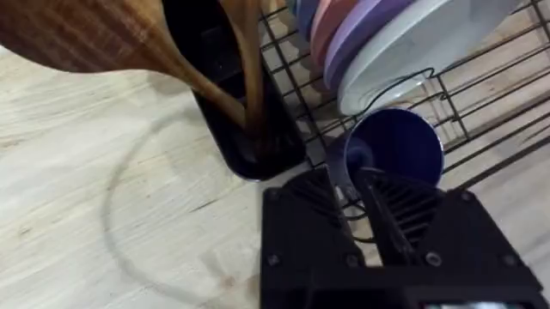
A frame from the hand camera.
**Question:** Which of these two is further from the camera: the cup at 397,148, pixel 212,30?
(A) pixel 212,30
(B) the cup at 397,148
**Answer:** (A)

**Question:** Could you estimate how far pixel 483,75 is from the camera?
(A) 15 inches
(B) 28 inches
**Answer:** (A)

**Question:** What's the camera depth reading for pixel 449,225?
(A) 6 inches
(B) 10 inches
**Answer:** (A)

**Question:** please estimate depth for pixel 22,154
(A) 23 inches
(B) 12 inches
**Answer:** (B)

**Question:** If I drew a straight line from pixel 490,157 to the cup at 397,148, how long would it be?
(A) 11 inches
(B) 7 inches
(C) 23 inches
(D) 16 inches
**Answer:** (B)

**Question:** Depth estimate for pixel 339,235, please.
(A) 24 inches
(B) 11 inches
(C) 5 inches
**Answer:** (C)

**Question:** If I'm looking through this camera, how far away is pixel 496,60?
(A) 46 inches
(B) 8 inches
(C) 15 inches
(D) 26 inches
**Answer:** (C)

